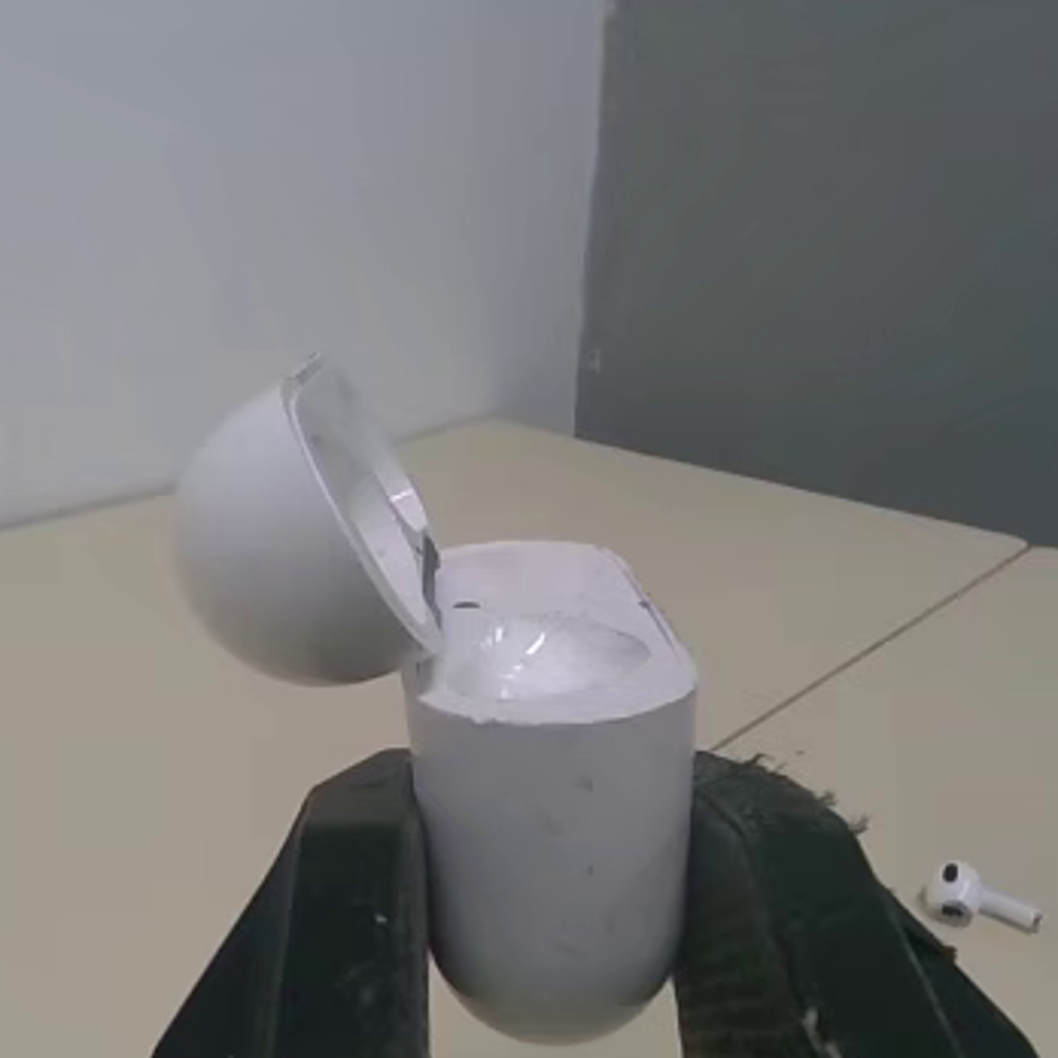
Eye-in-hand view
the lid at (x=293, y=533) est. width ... 1.8 centimeters
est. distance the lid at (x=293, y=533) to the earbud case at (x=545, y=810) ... 2.4 centimeters
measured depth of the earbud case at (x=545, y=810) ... 7.7 centimeters
